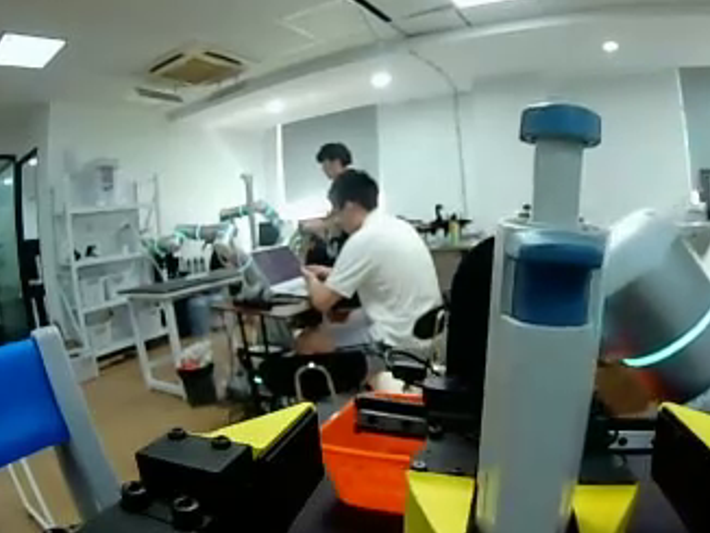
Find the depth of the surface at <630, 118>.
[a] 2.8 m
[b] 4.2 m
[b]
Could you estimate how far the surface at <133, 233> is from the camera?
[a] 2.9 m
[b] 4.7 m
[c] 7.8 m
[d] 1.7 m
[b]
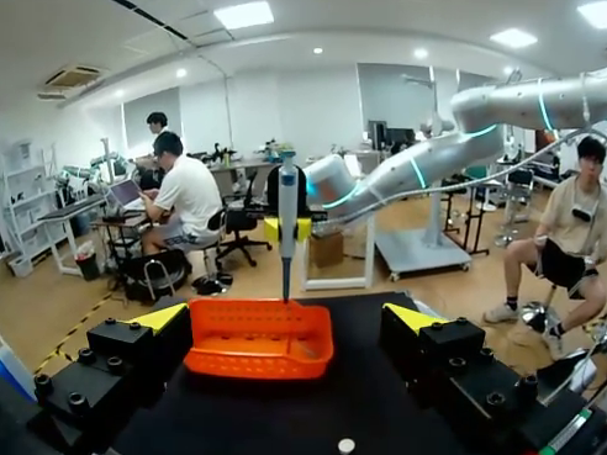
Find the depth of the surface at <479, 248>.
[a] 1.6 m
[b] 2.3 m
[b]
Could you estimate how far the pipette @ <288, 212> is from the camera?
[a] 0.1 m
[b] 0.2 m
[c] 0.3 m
[c]
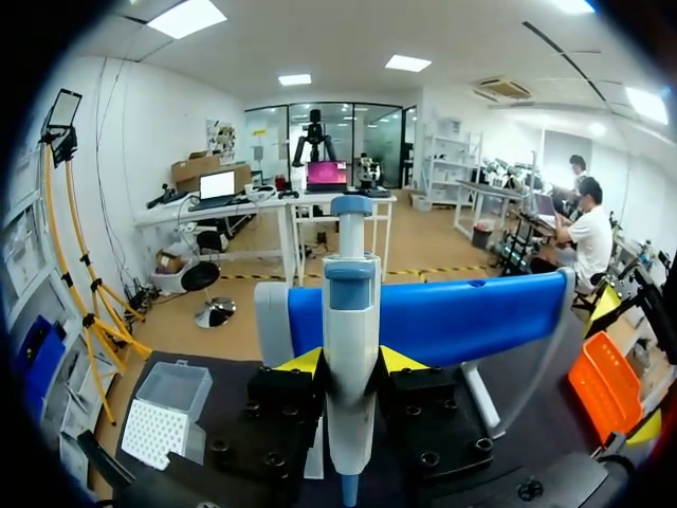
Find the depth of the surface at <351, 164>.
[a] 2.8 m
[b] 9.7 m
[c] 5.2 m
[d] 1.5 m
[c]
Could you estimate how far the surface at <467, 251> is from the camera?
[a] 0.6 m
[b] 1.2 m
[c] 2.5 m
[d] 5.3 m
[c]
